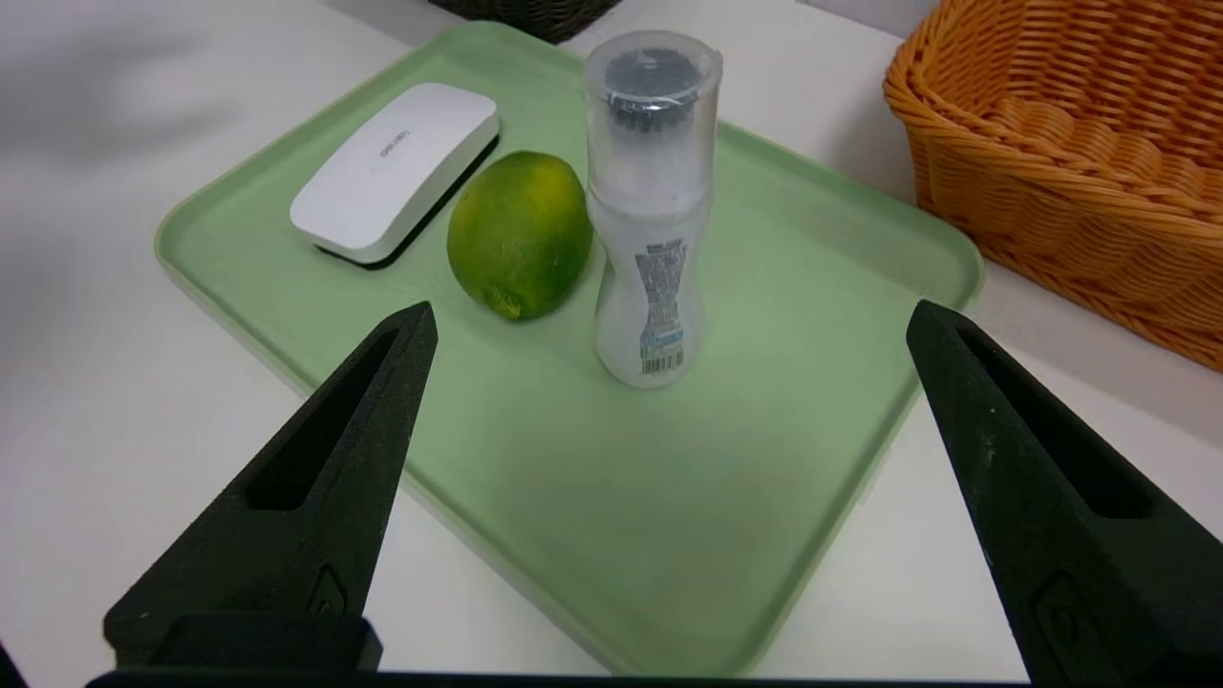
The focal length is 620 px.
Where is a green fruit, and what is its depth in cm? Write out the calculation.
Position in the image: (520, 237)
Edge pixels: (486, 304), (558, 159)
Apparent span = √((558 - 486)² + (304 - 159)²) = 162 px
Actual span ≈ 7.6 cm
Distance from the camera = focal length × actual span / apparent span = 620 × 7.6 / 162 = 29.1 cm
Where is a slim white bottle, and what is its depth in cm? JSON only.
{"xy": [652, 70], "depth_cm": 16.9}
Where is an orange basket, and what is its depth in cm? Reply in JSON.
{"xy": [1055, 94], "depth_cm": 36.4}
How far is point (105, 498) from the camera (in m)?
0.27
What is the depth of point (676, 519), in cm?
25.5
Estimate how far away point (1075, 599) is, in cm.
7.2
